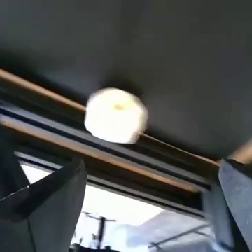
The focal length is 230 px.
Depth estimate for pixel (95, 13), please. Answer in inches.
It's roughly 5.1 in from the lens.
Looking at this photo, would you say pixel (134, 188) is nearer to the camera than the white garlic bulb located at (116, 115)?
No.
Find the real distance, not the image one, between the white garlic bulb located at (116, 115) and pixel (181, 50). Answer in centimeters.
Just about 6.2 cm.
